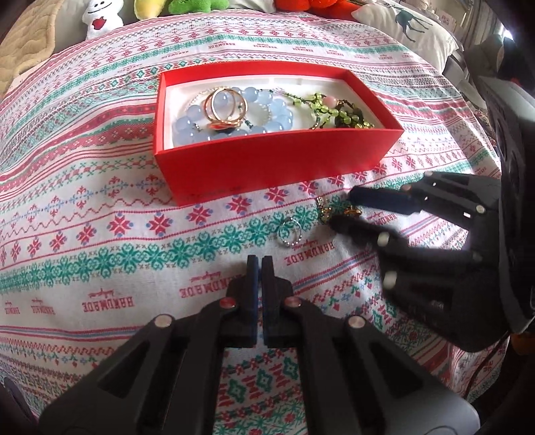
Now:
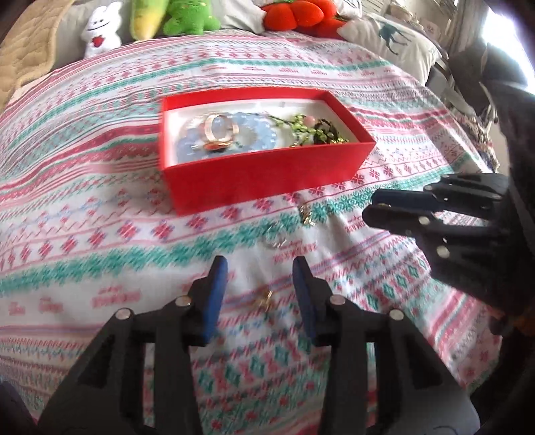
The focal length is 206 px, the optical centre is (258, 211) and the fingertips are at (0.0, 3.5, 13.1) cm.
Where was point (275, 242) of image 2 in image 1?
[289, 240]
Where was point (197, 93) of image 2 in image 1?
[201, 67]
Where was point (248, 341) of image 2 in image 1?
[255, 354]
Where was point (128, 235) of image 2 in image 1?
[120, 230]
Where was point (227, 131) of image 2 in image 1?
[236, 109]
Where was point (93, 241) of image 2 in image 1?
[82, 237]
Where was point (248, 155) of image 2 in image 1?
[260, 136]
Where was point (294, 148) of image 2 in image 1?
[313, 131]
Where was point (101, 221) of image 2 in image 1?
[91, 214]
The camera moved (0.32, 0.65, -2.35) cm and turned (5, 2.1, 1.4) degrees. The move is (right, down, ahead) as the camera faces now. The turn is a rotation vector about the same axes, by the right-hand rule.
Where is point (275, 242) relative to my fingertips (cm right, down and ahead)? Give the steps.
Match in image 1: (289, 240)
Lens distortion: small
With the camera's turn undone = (289, 240) rotated by (-5, -2.1, -1.4) degrees = (283, 258)
Parallax in y = 258 - 242 = 16 px
Pixels from centre = 258 - 211 = 47 px
Depth = (focal length * move down - pixels from centre * move ahead) / parallax = (206 * 0.65 - 47 * (-2.35)) / 16 = (133.9 - (-110.45)) / 16 = 244.35 / 16 = 15.3 cm
Right of the camera = (x - centre x) * depth / focal length = (275 - 258) * 15.3 / 206 = 1.3 cm
Down from the camera = (y - centre y) * depth / focal length = (242 - 211) * 15.3 / 206 = 2.3 cm
From the fingertips = (right, down, depth) - fingertips = (1.3, 2.3, 15.3) - (0.0, 3.5, 13.1) = (1.3, -1.2, 2.2) cm
Would closing now pinch that exact spot? no
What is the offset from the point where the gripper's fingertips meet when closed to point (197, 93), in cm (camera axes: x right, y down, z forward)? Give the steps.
Match in image 1: (201, 67)
Lens distortion: too large to triangulate
Depth by eye ≈ 16.0 cm
Right of the camera ≈ -5.6 cm
Down from the camera ≈ -10.7 cm
From the fingertips = (right, down, depth) - fingertips = (-5.6, -10.7, 16.0) - (0.0, 3.5, 13.1) = (-5.6, -14.2, 2.9) cm
Would closing now pinch that exact spot? no
